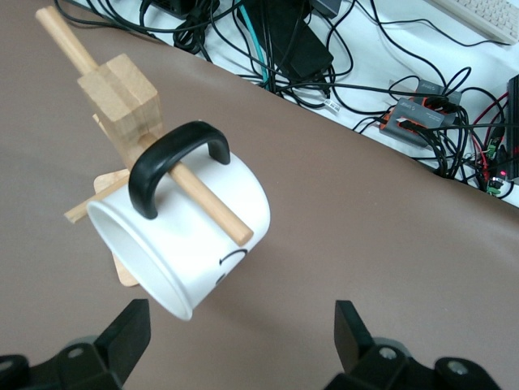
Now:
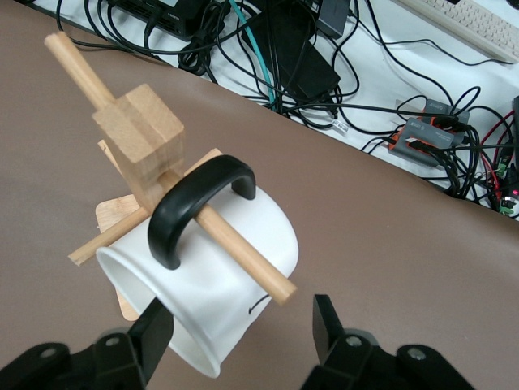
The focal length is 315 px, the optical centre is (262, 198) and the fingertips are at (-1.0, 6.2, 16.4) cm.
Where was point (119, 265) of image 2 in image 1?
[105, 216]
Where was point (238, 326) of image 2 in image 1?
[211, 275]
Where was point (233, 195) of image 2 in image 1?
[210, 160]
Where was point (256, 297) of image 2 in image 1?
[227, 250]
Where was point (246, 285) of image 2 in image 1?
[218, 238]
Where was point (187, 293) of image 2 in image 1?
[164, 242]
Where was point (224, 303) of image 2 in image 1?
[197, 253]
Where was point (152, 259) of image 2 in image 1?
[133, 210]
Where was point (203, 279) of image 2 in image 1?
[179, 230]
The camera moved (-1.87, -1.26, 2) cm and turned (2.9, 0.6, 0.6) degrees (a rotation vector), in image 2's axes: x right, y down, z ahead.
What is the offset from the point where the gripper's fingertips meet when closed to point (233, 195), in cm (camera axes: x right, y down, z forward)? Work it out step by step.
In image 1: (210, 160)
Lens distortion: small
Without the rotation = (210, 160) rotated by (-2.9, -0.6, -0.6) degrees = (207, 177)
Shift in x = 207 − 233 = -26 px
Pixels from centre = 207 − 262 = -55 px
Depth = (focal length × move right − pixels from centre × move ahead) / shift = (315 × (-1.87) − (-55) × 2) / (-26) = (-589.05 − (-110)) / (-26) = -479.05 / (-26) = 18.4 cm
Right of the camera = (x − centre x) × depth / focal length = (233 − 262) × 18.4 / 315 = -1.7 cm
Down from the camera = (y − centre y) × depth / focal length = (195 − 198) × 18.4 / 315 = -0.2 cm
From the fingertips = (right, down, depth) − fingertips = (-1.7, -0.2, 18.4) − (-1.0, 6.2, 16.4) = (-0.7, -6.4, 2.0) cm
Would closing now pinch that exact spot? no
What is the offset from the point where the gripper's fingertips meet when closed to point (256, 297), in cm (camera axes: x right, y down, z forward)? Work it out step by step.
In image 1: (227, 250)
Lens distortion: small
Without the rotation = (227, 250) rotated by (-2.9, -0.6, -0.6) degrees = (224, 267)
Shift in x = 224 − 256 = -32 px
Pixels from centre = 224 − 262 = -38 px
Depth = (focal length × move right − pixels from centre × move ahead) / shift = (315 × (-1.87) − (-38) × 2) / (-32) = (-589.05 − (-76)) / (-32) = -513.05 / (-32) = 16.0 cm
Right of the camera = (x − centre x) × depth / focal length = (256 − 262) × 16.0 / 315 = -0.3 cm
Down from the camera = (y − centre y) × depth / focal length = (297 − 198) × 16.0 / 315 = 5.0 cm
From the fingertips = (right, down, depth) − fingertips = (-0.3, 5.0, 16.0) − (-1.0, 6.2, 16.4) = (0.7, -1.2, -0.4) cm
Would closing now pinch that exact spot? maybe
